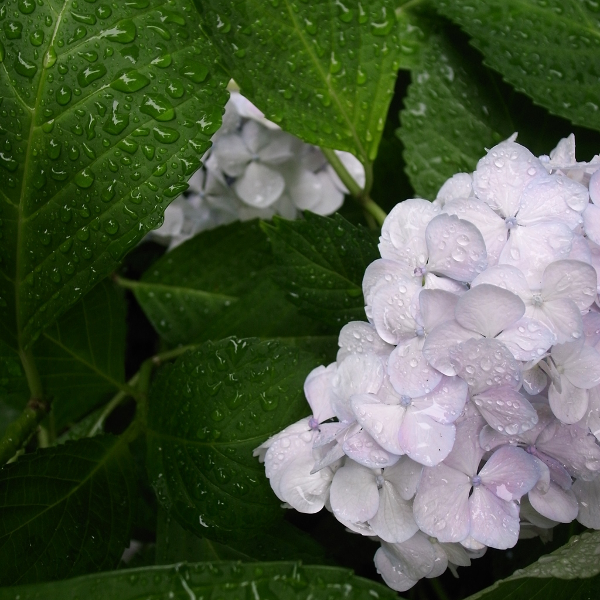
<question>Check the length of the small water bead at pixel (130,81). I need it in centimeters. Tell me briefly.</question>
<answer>Somewhere around 1.0cm.</answer>
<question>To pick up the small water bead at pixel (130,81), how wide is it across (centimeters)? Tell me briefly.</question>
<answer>0.6cm wide.</answer>
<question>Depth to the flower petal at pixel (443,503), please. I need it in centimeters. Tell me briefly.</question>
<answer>Approximately 23.3cm.</answer>
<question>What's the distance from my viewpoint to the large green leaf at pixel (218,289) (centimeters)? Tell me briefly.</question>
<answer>Roughly 35.5cm from the viewpoint.</answer>
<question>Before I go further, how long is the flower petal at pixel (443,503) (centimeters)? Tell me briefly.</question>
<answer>Around 1.9cm long.</answer>
